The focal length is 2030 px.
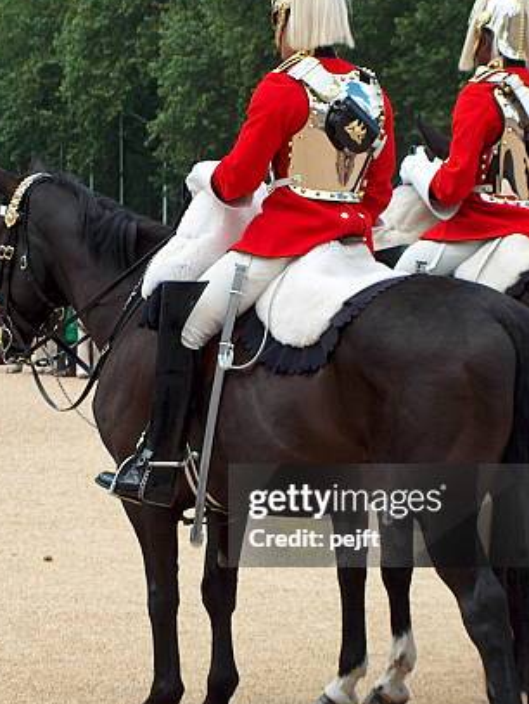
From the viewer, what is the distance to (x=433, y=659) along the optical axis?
27.9 feet

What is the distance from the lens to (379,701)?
7677mm

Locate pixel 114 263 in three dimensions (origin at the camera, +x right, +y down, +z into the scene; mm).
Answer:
(-572, -337, 7744)

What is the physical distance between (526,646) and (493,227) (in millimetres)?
2012

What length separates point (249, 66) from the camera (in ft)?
137

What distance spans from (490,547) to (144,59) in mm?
44198

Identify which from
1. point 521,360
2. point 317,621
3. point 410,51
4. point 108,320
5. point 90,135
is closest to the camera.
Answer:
point 521,360

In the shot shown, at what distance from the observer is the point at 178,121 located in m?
44.2

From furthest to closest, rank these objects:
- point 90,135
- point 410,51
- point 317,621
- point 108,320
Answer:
point 90,135 → point 410,51 → point 317,621 → point 108,320

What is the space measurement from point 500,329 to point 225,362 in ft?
3.46

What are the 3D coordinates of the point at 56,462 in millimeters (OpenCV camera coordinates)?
(-1633, 867, 15880)

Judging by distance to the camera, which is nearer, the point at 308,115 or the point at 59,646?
the point at 308,115

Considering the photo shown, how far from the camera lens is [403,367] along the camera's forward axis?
606 cm

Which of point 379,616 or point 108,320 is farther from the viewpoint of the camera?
point 379,616

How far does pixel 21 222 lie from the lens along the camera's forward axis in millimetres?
7946

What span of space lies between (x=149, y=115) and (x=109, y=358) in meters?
45.9

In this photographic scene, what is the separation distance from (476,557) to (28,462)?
10115 mm

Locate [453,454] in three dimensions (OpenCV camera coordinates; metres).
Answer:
(0.56, 0.30, 5.99)

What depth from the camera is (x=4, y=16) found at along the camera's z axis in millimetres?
57874

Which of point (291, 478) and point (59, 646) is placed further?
point (59, 646)

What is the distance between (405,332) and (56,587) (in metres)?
4.46

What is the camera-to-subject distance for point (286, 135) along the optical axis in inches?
265

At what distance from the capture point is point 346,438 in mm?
6346
